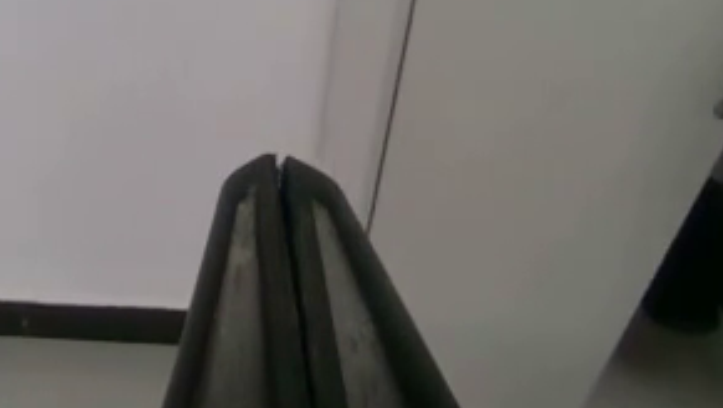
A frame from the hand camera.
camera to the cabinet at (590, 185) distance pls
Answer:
736 millimetres
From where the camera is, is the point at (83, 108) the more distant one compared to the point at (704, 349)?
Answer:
no
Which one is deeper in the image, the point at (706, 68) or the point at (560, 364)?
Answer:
the point at (560, 364)
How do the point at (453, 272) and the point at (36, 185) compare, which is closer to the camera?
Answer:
the point at (453, 272)
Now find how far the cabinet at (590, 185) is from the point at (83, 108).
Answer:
607 millimetres
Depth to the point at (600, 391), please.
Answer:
1174 millimetres
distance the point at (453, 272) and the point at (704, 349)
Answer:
626 millimetres
